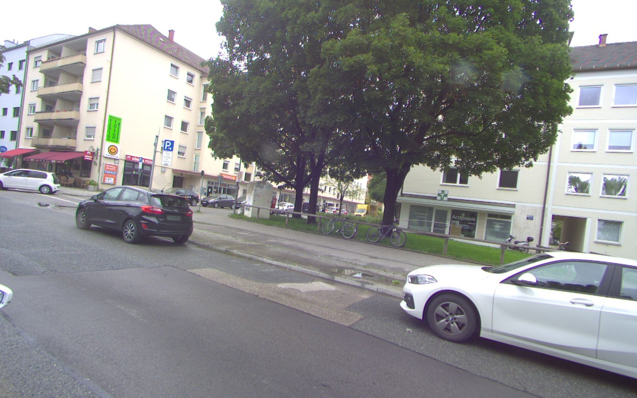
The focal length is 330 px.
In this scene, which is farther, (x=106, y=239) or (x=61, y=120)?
(x=61, y=120)

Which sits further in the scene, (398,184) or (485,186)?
(485,186)

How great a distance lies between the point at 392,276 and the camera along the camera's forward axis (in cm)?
833

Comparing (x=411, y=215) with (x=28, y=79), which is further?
(x=28, y=79)

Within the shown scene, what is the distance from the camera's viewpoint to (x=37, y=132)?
123 feet

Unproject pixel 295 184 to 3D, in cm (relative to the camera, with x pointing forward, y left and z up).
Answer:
(2681, 202, 187)

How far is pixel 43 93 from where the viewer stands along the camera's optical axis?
36355 millimetres

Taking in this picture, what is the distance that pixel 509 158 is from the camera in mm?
14531

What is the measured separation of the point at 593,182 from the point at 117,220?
27503mm

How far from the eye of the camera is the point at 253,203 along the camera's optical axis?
61.4 feet

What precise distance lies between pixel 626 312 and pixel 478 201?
23.7 m

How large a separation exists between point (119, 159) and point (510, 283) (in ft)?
117

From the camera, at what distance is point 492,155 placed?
1662cm

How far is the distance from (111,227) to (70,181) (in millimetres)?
28102

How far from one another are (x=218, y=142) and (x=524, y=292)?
19.8m

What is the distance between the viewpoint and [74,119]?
118 feet

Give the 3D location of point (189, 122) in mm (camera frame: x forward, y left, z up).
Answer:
(38266, 15245, 9660)

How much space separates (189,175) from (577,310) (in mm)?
40108

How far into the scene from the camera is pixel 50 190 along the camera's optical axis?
70.0 ft

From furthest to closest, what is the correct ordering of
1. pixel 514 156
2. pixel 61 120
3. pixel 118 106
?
pixel 61 120
pixel 118 106
pixel 514 156

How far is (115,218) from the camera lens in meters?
8.98

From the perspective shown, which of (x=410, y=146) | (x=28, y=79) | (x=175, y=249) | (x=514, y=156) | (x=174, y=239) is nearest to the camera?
(x=175, y=249)

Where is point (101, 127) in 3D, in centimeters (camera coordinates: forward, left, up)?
(3096, 2070, 736)
